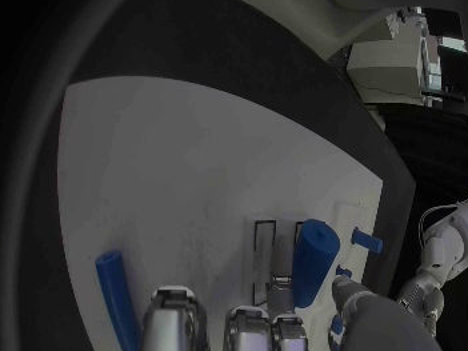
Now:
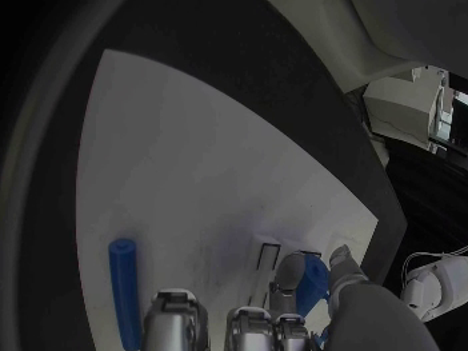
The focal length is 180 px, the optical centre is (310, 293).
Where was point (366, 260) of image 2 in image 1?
[378, 227]
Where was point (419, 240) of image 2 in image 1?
[430, 200]
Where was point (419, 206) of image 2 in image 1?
[424, 164]
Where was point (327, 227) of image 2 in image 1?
[328, 195]
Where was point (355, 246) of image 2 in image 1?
[363, 213]
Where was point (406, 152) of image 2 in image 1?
[401, 113]
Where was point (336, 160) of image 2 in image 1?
[324, 123]
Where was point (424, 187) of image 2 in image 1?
[426, 144]
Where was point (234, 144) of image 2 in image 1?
[207, 128]
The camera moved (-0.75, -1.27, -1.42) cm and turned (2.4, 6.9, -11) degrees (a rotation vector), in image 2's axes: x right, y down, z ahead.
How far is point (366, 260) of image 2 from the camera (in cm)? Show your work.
Same point in image 1: (378, 227)
Lens distortion: too large to triangulate
Depth ~ 37.8 cm
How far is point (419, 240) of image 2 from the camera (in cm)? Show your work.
Same point in image 1: (430, 200)
Lens distortion: too large to triangulate
Depth ~ 118.9 cm
